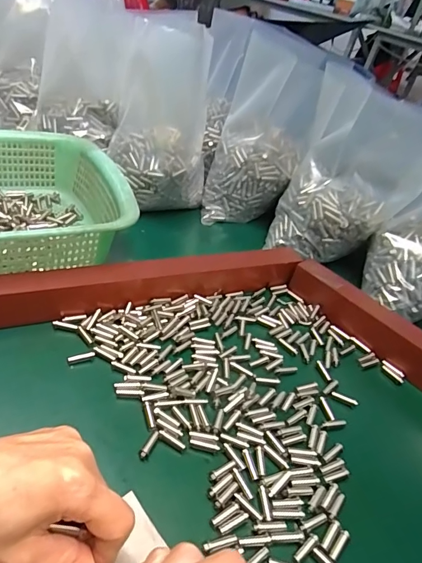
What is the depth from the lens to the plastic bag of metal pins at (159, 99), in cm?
50.3
